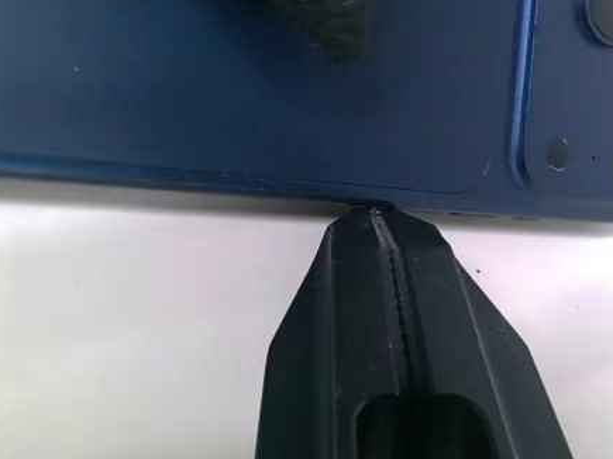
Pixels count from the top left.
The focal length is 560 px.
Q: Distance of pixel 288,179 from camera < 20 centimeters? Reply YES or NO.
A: YES
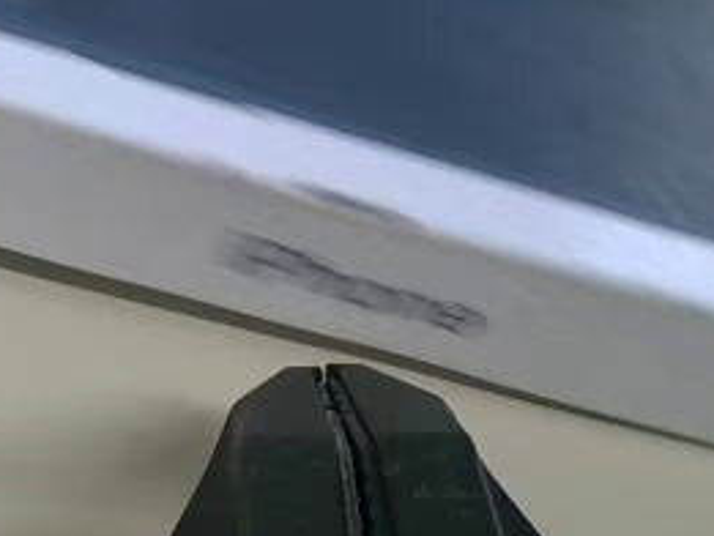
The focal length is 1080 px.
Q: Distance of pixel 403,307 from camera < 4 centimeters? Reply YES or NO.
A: NO
